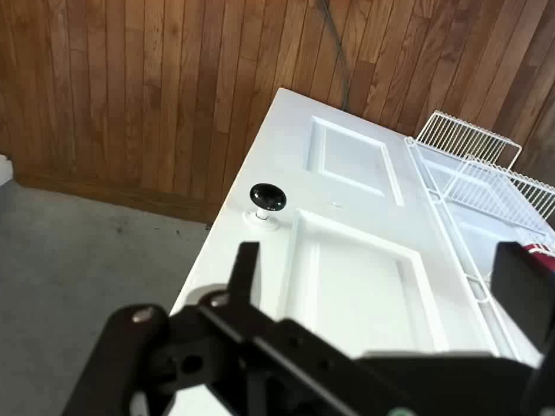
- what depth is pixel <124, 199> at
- 1.71 meters
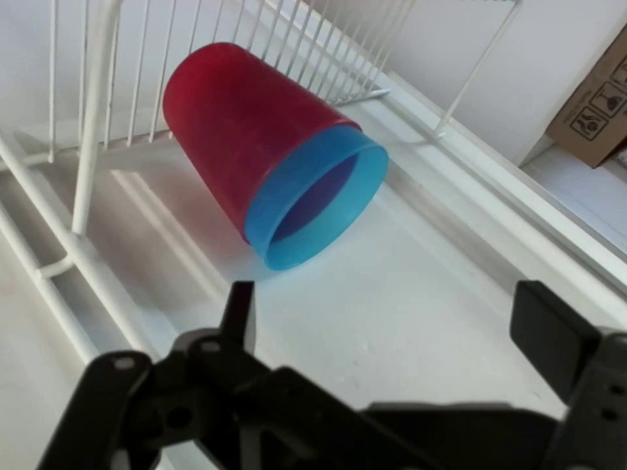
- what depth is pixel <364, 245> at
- 0.30 meters
